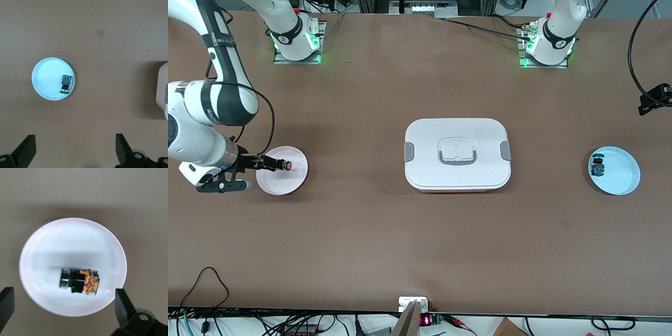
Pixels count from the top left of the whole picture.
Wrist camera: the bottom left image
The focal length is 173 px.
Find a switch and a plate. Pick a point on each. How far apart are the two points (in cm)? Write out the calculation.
Switch: at (79, 281), depth: about 29.1 cm
Plate: at (67, 240), depth: about 30.4 cm
Gap in the image plane: about 7.3 cm
Depth gap = 30.4 - 29.1 = 1.3 cm
Total distance = sqrt(gap in the image plane^2 + depth gap^2) = sqrt(7.3^2 + 1.3^2) = 7.4 cm
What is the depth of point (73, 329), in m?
0.345
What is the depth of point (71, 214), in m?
0.297
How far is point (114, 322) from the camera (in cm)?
34.0
